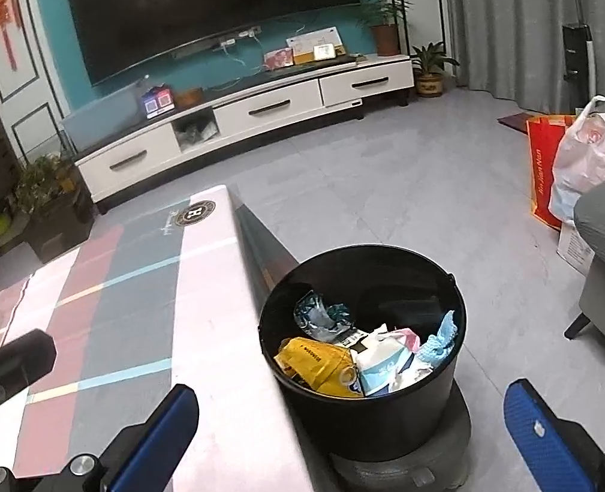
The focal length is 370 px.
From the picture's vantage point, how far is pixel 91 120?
1.768 meters

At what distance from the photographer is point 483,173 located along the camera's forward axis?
4.499 ft

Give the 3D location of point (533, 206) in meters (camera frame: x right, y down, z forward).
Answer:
(0.790, -0.154, 1.097)

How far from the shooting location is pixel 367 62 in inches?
79.02

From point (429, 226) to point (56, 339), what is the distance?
108.7cm

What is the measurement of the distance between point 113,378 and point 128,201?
1865 millimetres

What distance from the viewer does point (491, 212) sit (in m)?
1.155

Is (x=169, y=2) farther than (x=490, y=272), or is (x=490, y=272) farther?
(x=169, y=2)

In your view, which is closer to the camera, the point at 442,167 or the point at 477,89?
the point at 442,167

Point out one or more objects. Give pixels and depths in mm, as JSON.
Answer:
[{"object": "bin", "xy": [360, 425], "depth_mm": 322}, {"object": "yellow wrapper", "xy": [315, 362], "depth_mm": 318}]

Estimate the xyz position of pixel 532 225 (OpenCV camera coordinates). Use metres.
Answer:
(0.753, -0.084, 1.051)

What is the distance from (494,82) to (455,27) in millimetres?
508

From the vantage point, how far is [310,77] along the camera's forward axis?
1936mm

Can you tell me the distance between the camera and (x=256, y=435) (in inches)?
11.89

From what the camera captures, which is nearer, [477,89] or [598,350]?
[598,350]

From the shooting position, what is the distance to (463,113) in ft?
6.510

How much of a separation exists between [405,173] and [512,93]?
4.277ft

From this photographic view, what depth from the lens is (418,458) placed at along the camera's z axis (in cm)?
38.7
